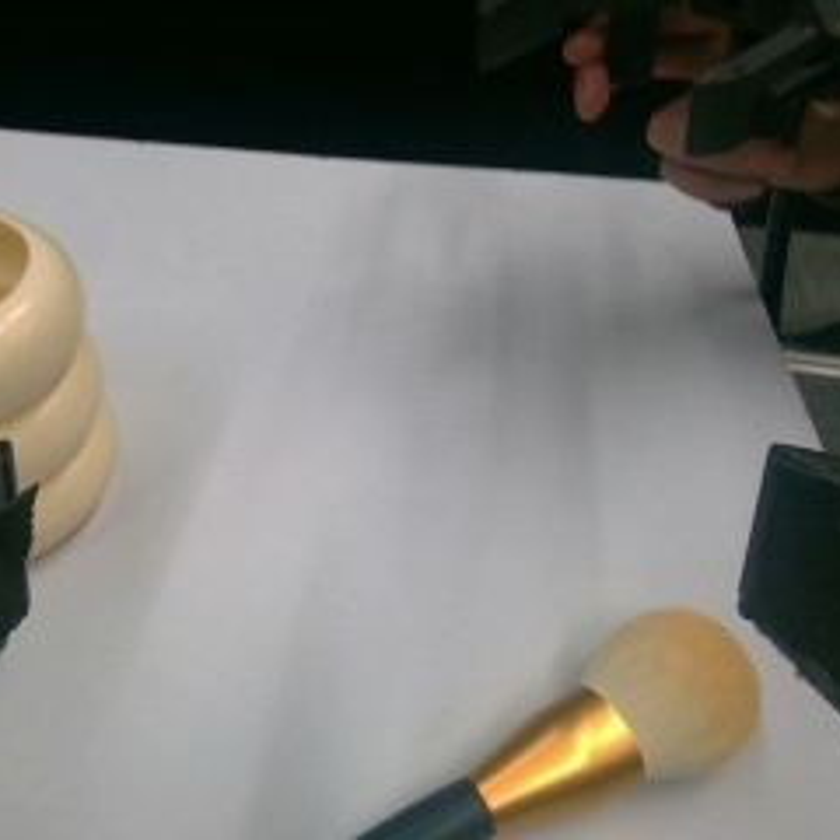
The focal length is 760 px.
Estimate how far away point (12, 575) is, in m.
0.08
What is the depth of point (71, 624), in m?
0.26
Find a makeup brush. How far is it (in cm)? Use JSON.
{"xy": [656, 719], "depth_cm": 21.1}
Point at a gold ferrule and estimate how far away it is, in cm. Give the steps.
Location: (568, 761)
Opposite edges: (484, 798), (625, 727)
Size in pixels = √((625 − 484)² + (798 − 727)²) = 158 px
True size ≈ 4.5 cm
Distance = focal length × true size / size in pixels = 760 × 4.5 / 158 = 21.6 cm
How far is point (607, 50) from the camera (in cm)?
29.4
